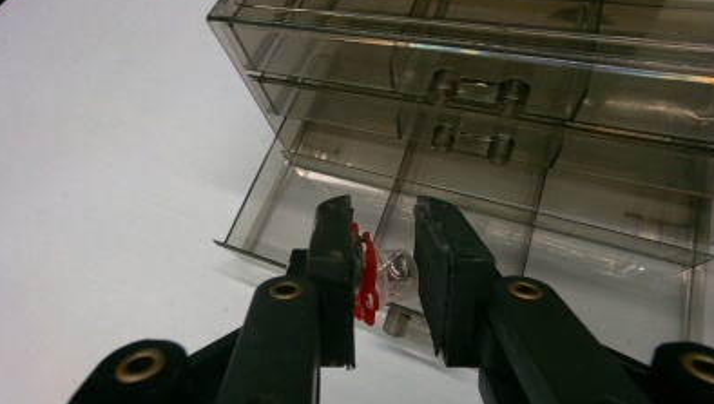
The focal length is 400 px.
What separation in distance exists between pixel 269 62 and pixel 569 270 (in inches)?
6.94

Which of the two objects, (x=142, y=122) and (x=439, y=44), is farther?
(x=142, y=122)

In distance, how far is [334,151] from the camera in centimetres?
24.8

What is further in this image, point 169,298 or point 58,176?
point 58,176

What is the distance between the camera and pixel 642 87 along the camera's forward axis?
12.7 centimetres

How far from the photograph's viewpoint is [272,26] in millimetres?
161

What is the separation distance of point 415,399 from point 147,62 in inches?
12.84

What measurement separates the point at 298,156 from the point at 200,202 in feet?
0.232

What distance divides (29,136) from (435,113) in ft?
1.091

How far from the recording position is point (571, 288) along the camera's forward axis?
0.190m

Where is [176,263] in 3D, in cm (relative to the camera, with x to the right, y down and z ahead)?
(-11.0, 3.8, 23.7)

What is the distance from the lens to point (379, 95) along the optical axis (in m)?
0.176

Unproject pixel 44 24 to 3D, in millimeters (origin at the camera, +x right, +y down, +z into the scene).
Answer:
(-310, -176, 383)

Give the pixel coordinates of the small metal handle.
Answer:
[397,263]

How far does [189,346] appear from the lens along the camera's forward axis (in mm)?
213

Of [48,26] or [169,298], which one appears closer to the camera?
[169,298]

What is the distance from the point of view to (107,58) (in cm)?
34.0

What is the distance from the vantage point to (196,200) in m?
0.255
